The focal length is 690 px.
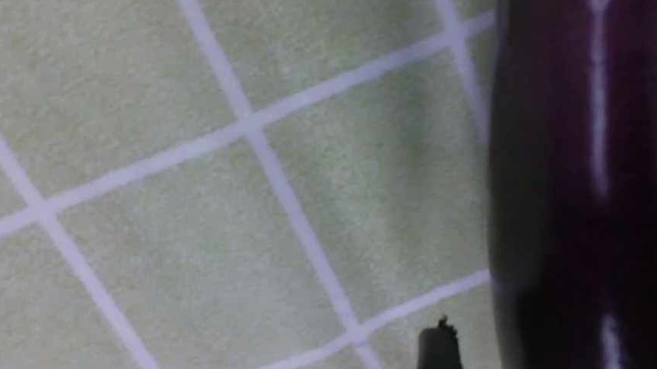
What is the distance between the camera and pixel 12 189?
12.2cm

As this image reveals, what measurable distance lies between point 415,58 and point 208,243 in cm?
5.1

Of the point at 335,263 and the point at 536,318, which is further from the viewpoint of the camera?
the point at 335,263

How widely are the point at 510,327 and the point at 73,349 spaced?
0.269ft

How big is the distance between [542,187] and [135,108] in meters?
0.069

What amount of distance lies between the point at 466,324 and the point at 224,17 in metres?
0.079

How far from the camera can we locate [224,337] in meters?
0.138

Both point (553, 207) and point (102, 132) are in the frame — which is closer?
point (553, 207)

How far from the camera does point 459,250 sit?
13.9 cm

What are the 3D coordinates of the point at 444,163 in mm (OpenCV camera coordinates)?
(22, -4, 133)

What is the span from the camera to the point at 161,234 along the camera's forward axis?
5.07 inches

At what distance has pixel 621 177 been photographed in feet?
0.305

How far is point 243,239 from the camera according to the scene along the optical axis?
132 millimetres

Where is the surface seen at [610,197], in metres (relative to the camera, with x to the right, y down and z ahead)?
(0.038, 0.002, 0.094)

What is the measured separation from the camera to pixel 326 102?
0.126 metres

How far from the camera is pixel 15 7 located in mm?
113

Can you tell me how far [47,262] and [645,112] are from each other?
0.336 ft

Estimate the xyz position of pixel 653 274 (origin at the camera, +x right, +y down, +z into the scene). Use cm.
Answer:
(4.5, 1.2, 9.4)

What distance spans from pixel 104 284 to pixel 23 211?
0.063 feet

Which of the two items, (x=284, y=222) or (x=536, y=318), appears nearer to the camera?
(x=536, y=318)

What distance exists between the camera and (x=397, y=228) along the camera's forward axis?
0.135 metres
